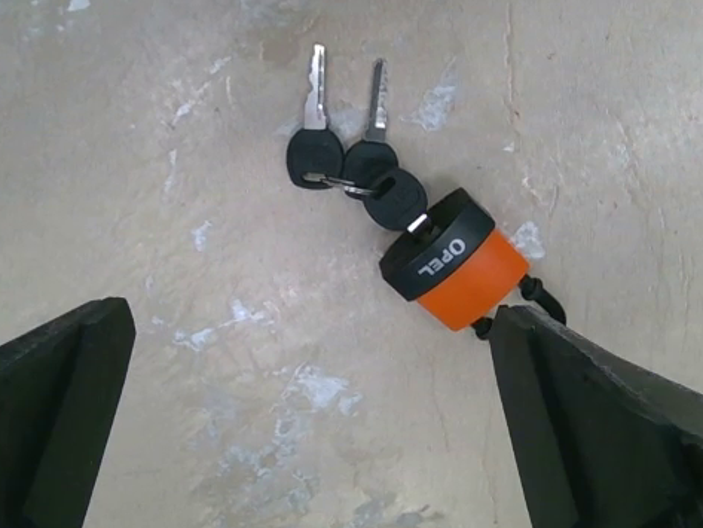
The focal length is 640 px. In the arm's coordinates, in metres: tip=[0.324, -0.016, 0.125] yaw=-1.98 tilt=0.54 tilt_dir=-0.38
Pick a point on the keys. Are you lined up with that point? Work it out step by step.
Keys: pixel (314, 153)
Spot straight below the gripper: (327, 188)
Offset right in the image: about -0.006 m
Offset up in the image: about 0.014 m
Image right, in the arm's axes = (cos(yaw), sin(yaw)) = (cos(-1.98), sin(-1.98)) = (-0.398, -0.917)
Image up, in the arm's axes = (-sin(yaw), cos(yaw)) = (0.917, -0.398)
Move = offset right * image right + offset up * image up = -0.006 * (-0.398, -0.917) + 0.014 * (0.917, -0.398) = (0.015, 0.000) m
Target = tip + move = (0.324, -0.016) + (0.015, 0.000) = (0.339, -0.016) m
Distance to move = sqrt(0.015^2 + 0.000^2) = 0.015 m
Lined up (within 0.02 m)? 0.015 < 0.02, so yes
